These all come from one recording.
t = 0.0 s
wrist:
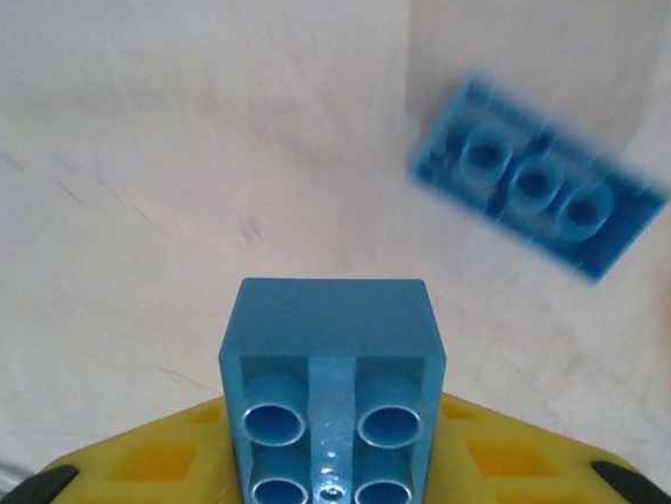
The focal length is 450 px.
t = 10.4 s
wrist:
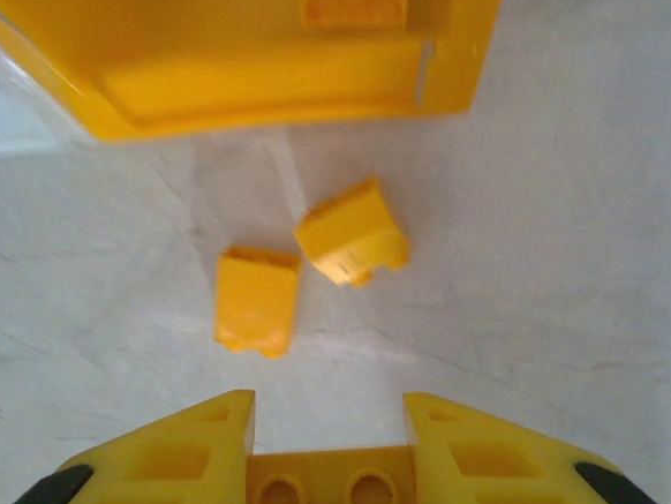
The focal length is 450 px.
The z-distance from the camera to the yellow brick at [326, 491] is 3 inches.
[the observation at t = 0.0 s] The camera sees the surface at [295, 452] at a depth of 3 inches.
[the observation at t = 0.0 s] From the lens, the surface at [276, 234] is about 6 inches away.
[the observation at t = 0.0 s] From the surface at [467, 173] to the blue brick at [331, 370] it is 3 inches.
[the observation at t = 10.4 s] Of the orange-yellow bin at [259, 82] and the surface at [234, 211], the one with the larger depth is the surface at [234, 211].
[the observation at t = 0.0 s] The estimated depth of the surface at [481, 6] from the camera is 5 inches.
